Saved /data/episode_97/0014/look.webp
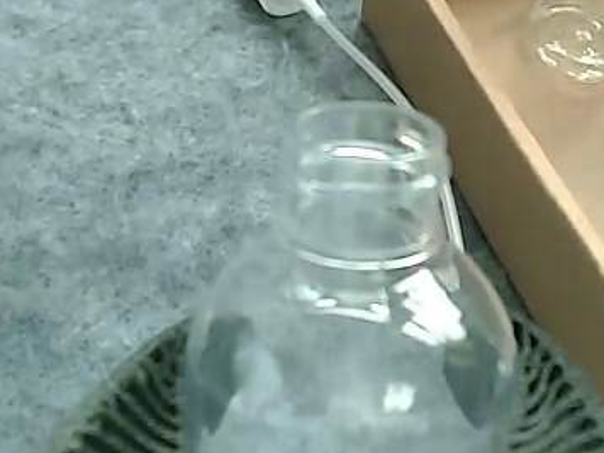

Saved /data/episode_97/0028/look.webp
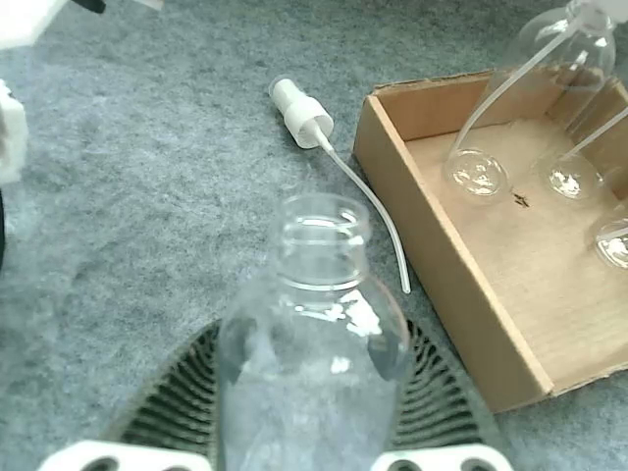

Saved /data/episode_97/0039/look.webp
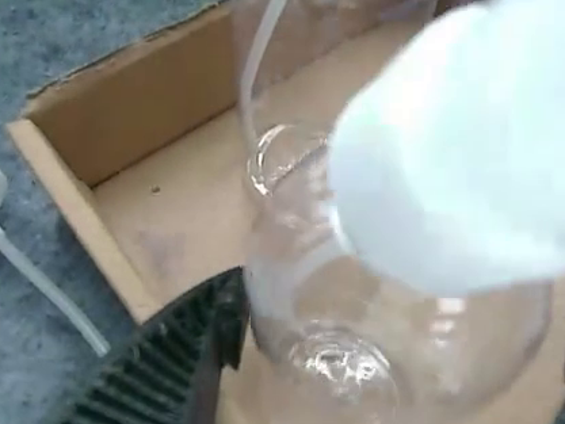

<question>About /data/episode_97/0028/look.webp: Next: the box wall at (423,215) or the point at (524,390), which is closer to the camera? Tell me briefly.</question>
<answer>The point at (524,390), by the look of it.</answer>
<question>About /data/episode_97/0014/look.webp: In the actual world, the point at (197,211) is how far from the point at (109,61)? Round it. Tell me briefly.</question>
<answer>Somewhere around 6 cm.</answer>
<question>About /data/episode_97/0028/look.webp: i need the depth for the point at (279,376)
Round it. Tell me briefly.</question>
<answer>About 9 cm.</answer>
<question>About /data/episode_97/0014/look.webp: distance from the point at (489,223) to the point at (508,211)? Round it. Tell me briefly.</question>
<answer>Roughly 1 cm in a straight line.</answer>
